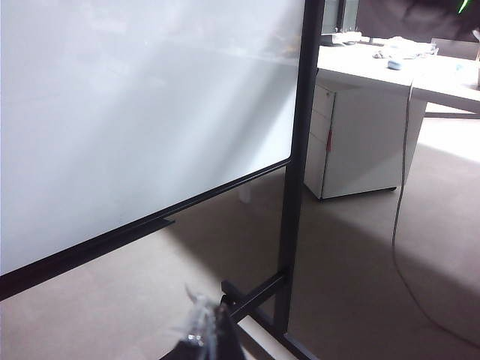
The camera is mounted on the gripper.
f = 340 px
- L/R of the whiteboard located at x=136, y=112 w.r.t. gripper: left
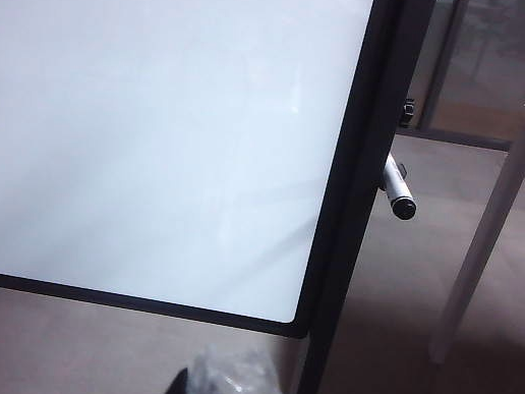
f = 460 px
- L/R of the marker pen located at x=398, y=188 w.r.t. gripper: right
